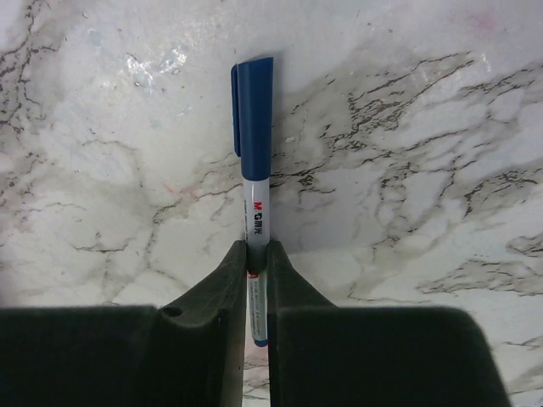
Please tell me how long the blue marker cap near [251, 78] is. 0.041 metres.
